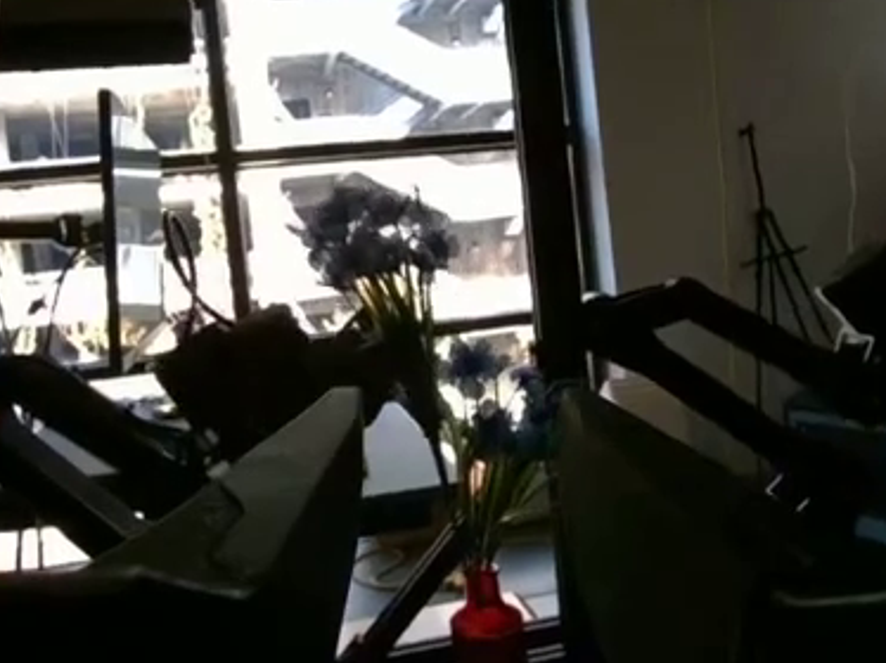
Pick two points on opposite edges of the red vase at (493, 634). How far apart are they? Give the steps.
Physical span ≈ 5.6 cm
Opposite edges: (454, 639), (522, 632)
Span in the image = √((522 − 454)² + (639 − 632)²) = 68 px
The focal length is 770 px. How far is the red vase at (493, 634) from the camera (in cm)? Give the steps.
Distance = focal length × physical span ÷ span in the image = 770 × 5.6 ÷ 68 = 63.4 cm
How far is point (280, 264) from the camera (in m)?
3.35
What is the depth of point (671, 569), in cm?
7.1
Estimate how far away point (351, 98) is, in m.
3.39
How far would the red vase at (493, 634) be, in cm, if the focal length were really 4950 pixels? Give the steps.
Distance = focal length × physical span ÷ span in the image = 4950 × 5.6 ÷ 68 = 407.6 cm
